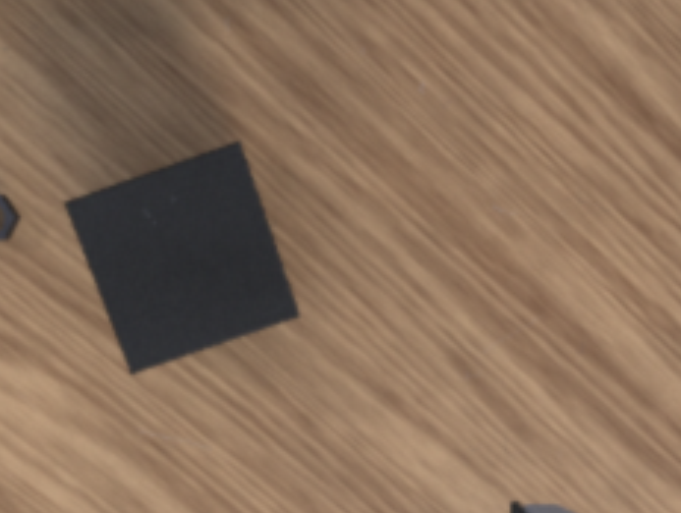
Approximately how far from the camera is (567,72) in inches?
7.72

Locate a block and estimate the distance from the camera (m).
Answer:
(184, 257), 0.157 m

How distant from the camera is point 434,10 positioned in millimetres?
193

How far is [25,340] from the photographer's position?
189 millimetres

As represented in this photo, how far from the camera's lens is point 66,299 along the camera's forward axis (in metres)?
0.19

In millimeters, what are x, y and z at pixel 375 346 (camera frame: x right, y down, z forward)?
(8, 21, 196)

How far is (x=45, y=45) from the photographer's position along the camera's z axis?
18.6 centimetres

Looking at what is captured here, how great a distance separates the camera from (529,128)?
0.20 m

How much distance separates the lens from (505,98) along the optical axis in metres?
0.20

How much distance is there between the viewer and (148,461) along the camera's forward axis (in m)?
0.19

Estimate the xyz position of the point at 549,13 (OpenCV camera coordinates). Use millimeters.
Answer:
(45, -52, 195)
